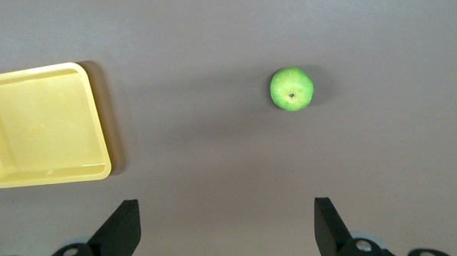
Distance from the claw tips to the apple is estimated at 36 cm.
